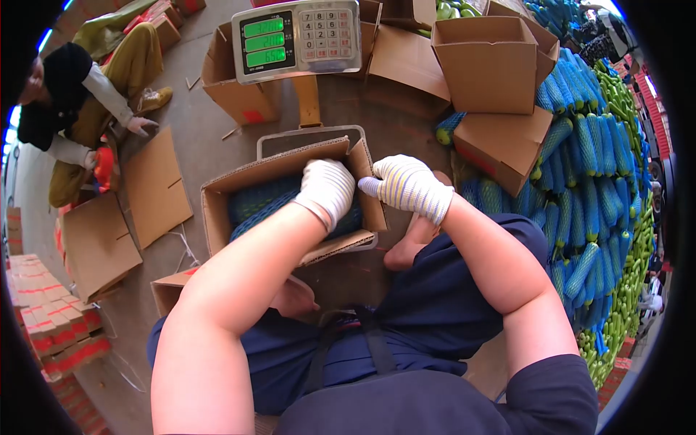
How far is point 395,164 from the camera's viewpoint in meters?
0.28

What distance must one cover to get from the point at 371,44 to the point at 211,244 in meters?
0.62

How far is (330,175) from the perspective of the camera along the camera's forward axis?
0.30 meters

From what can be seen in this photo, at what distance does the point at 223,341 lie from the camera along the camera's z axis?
142mm

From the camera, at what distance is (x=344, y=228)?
39.3cm

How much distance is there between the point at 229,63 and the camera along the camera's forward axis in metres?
0.33

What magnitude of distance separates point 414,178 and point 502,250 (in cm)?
13.8

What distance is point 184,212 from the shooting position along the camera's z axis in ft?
2.01

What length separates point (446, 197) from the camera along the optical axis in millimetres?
240

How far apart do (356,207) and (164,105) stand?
87.7 centimetres

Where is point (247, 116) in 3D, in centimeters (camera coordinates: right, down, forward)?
(-27.7, -28.5, 59.4)

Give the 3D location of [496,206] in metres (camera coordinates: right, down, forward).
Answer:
(0.469, -0.011, 0.544)

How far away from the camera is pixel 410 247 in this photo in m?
0.53

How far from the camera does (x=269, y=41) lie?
0.991ft

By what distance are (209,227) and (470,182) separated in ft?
2.33

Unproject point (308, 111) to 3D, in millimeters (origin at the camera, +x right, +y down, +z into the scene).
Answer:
(-86, -281, 582)

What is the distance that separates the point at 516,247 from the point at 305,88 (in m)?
0.55

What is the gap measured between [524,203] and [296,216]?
2.415ft
